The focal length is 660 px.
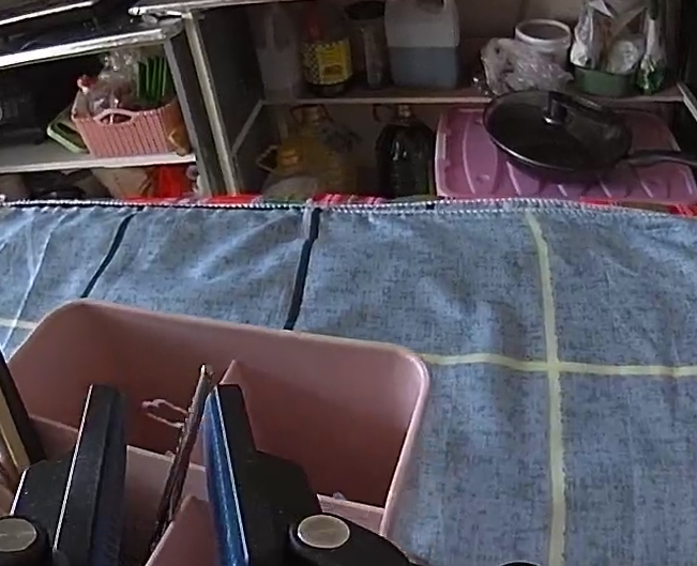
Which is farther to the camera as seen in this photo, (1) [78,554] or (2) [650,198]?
(2) [650,198]

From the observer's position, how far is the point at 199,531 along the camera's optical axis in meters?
0.22

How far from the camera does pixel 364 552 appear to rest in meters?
0.08

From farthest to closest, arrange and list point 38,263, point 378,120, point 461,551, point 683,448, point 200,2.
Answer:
1. point 378,120
2. point 200,2
3. point 38,263
4. point 683,448
5. point 461,551

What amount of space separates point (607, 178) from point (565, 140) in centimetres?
11.3

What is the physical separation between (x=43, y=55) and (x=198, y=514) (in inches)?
44.88

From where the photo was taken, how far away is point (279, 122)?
5.032 ft

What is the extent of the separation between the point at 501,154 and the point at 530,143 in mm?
129

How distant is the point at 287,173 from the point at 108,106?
0.42m

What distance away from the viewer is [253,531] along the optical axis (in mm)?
84

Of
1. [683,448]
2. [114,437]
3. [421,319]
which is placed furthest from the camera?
[421,319]

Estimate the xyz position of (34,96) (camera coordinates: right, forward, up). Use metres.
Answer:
(-0.692, 1.320, 0.424)

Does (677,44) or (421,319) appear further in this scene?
(677,44)

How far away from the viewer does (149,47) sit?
3.922 ft

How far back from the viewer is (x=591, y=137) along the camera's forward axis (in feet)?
3.85

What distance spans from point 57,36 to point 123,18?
0.14 meters

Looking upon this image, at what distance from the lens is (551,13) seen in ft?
4.57

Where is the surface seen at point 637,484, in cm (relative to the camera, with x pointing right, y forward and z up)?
(15.5, 30.8, -10.2)

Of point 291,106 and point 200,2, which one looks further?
point 291,106

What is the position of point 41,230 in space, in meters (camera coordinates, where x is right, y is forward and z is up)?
(-0.268, 0.534, 0.045)

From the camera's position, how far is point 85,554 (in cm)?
7.5

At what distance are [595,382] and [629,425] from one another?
0.117 ft

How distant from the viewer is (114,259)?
49.7cm
